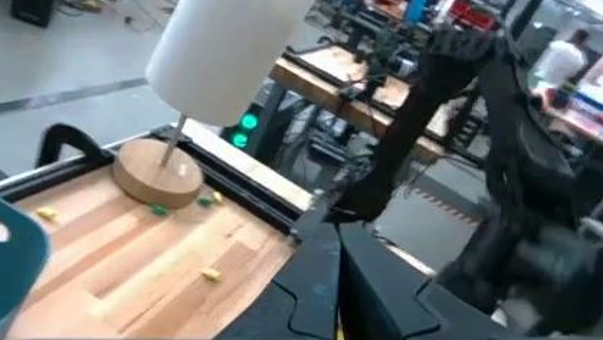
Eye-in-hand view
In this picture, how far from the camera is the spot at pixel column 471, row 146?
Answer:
184.5 centimetres
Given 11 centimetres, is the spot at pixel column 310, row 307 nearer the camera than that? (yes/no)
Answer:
yes
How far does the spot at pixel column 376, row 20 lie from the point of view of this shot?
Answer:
334.8 centimetres
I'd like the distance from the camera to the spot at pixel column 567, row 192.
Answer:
44.9 centimetres
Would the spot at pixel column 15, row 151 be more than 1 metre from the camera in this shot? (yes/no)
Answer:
yes
